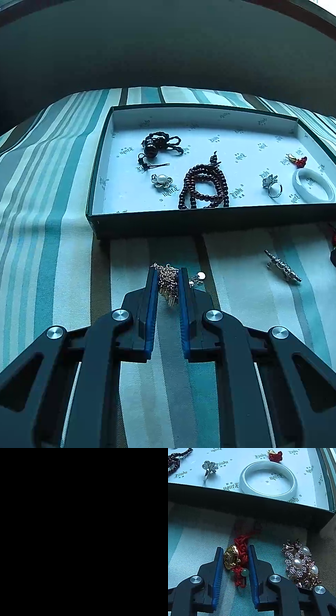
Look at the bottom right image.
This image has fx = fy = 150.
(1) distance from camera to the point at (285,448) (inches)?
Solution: 8.4
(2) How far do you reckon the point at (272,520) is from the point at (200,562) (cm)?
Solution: 7.9
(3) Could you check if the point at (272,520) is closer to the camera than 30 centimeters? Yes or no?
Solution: yes
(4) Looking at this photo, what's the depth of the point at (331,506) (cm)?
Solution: 12.1
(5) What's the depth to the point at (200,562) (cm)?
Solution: 12.5
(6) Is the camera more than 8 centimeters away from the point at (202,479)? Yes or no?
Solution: yes
